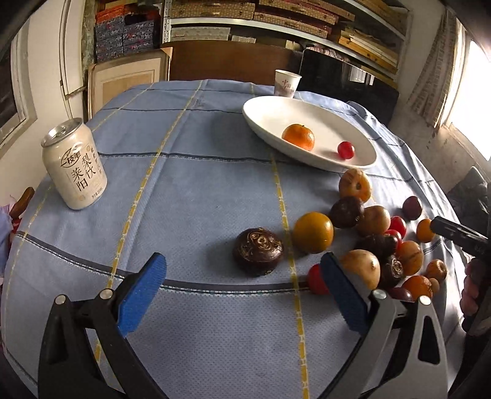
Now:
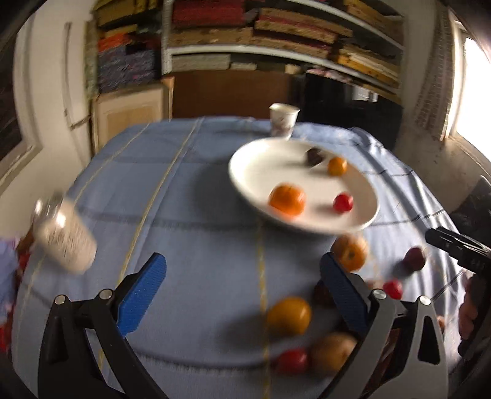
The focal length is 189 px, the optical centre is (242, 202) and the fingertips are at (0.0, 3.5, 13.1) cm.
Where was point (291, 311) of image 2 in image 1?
[317, 219]
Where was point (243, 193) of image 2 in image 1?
[258, 129]
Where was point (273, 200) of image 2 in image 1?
[287, 135]
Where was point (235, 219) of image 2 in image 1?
[250, 154]
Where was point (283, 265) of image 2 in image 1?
[299, 192]
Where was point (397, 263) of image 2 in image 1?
[397, 209]
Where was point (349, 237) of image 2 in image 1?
[356, 170]
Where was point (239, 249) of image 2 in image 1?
[257, 177]
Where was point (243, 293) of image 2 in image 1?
[264, 213]
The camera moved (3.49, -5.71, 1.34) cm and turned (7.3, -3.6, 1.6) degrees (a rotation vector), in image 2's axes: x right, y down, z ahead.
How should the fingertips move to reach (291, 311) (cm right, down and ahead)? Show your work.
Match in image 1: (317, 219)
Lens distortion: too large to triangulate
Estimated depth ≈ 13.3 cm
Right of the camera ≈ 4.0 cm
Down from the camera ≈ 9.0 cm
From the fingertips = (right, down, depth) - fingertips = (4.0, 9.0, 13.3) - (0.0, 3.5, 13.1) = (4.0, 5.5, 0.2) cm
Between the fingers? no
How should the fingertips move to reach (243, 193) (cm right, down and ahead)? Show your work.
Match in image 1: (258, 129)
Lens distortion: too large to triangulate
Estimated depth ≈ 23.3 cm
Right of the camera = (x - centre x) * depth / focal length = (243 - 242) * 23.3 / 189 = 0.1 cm
Down from the camera = (y - centre y) * depth / focal length = (193 - 202) * 23.3 / 189 = -1.1 cm
From the fingertips = (right, down, depth) - fingertips = (0.1, -1.1, 23.3) - (0.0, 3.5, 13.1) = (0.1, -4.6, 10.2) cm
Between the fingers? no
